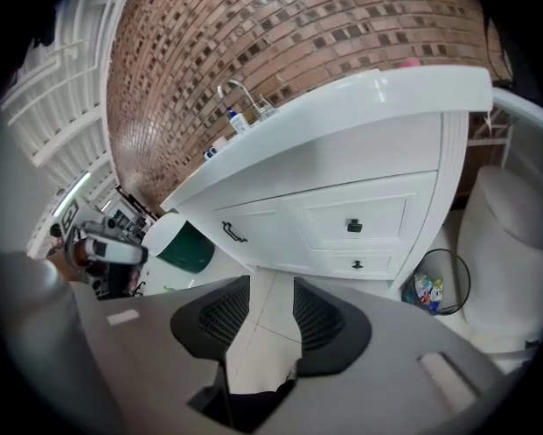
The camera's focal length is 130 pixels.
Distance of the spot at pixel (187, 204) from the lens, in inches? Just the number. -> 20.5
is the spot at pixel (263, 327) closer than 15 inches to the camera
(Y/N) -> N.
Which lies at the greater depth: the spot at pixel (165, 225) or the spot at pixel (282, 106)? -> spot at pixel (165, 225)
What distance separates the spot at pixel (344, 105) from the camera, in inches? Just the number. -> 4.1
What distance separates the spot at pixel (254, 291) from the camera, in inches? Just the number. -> 35.4
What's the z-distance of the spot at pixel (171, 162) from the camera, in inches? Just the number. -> 46.3
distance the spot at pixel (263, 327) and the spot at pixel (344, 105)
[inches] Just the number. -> 39.8
